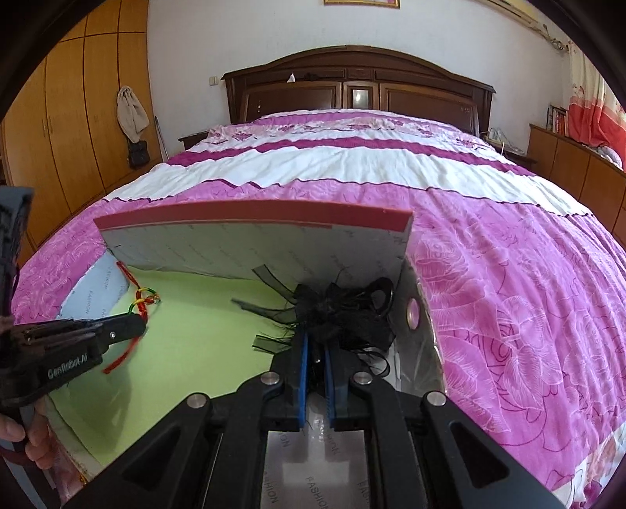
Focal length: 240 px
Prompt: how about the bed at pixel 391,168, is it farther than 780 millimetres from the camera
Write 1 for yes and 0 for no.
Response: 0

